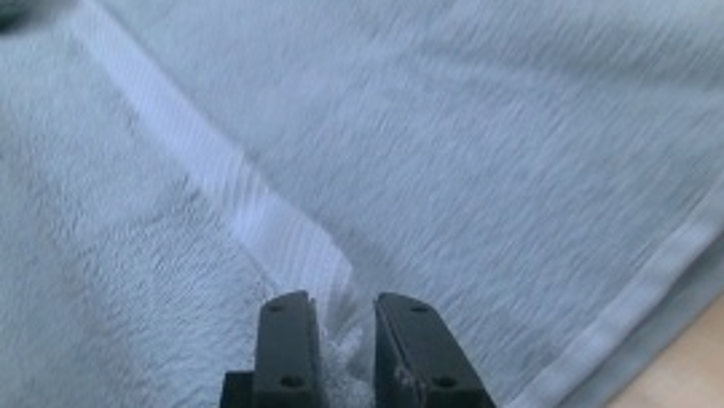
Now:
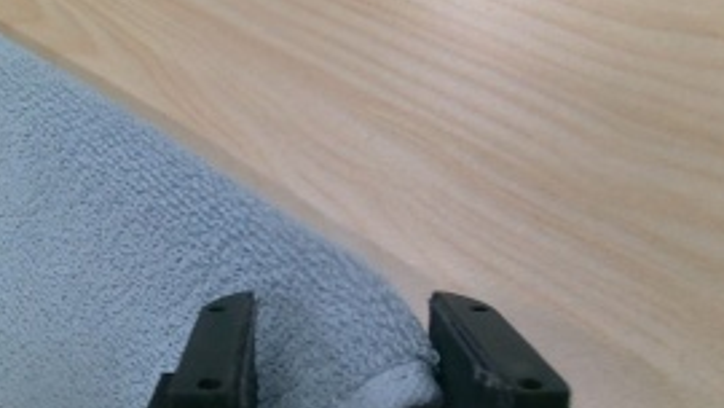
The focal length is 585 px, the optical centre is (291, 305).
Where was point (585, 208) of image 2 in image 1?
out of view
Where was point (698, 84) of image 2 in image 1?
out of view
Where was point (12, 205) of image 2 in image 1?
[416, 22]
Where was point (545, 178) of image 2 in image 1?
out of view
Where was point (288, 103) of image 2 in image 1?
out of view
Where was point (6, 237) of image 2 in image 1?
[420, 41]
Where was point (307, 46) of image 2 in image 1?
out of view
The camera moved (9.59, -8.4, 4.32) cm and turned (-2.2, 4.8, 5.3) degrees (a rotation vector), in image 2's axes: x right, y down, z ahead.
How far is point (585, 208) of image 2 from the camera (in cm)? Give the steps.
Same point in image 1: out of view, so can't triangulate
Depth by eye ≈ 12.4 cm
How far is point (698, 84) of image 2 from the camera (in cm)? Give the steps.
Same point in image 1: out of view, so can't triangulate
Depth by eye ≈ 13.0 cm
